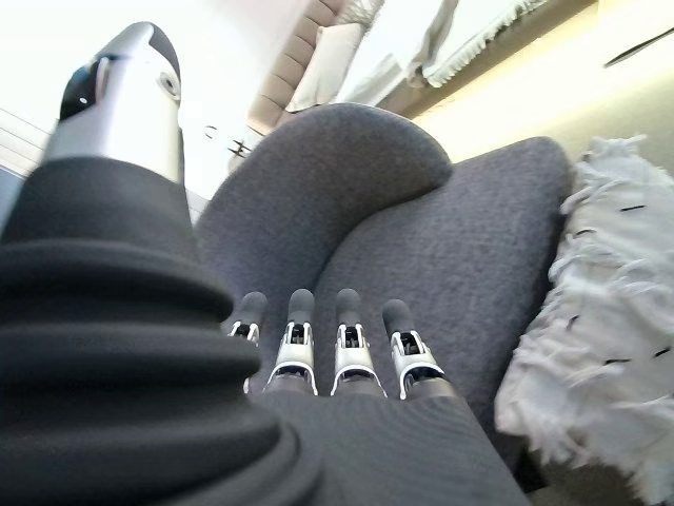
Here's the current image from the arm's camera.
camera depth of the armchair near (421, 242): 62.3cm
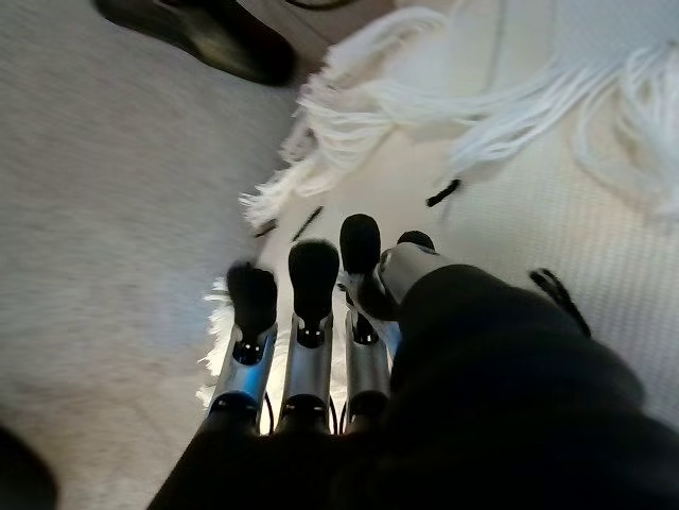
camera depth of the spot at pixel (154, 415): 28.1cm
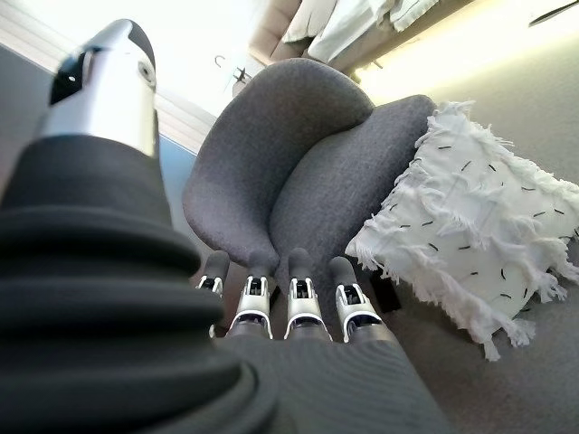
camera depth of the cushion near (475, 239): 55.7cm
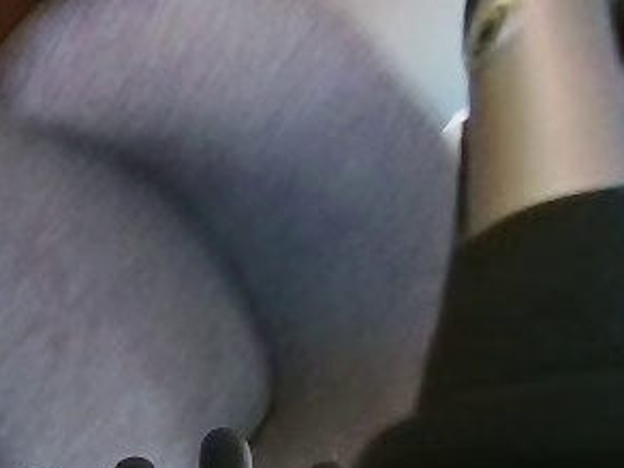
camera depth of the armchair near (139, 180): 94.8cm
